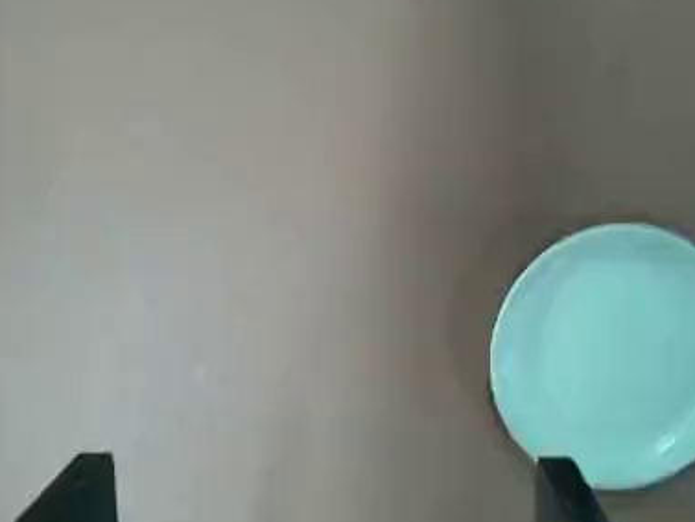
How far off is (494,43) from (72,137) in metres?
0.33

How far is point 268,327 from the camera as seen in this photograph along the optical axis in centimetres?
54.6

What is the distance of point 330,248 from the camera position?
1.788 ft

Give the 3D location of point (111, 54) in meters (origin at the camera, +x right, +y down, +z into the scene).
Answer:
(-0.175, -0.153, 0.529)

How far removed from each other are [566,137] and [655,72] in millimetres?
87

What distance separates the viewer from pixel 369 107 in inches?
21.22

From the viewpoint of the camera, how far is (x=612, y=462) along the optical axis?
545 millimetres

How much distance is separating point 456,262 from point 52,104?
325 millimetres

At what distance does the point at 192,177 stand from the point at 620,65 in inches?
13.39

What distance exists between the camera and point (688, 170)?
55.2 cm

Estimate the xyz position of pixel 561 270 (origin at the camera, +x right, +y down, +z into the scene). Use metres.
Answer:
(0.162, 0.007, 0.539)

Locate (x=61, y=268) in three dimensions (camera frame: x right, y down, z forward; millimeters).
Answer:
(-213, 5, 539)

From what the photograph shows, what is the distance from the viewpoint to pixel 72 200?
21.08 inches

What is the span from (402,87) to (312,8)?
9.0cm

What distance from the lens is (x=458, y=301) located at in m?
0.55

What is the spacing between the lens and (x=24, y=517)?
116mm

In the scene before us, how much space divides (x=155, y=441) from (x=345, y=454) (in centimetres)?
14.4

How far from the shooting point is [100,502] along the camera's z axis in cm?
13.6
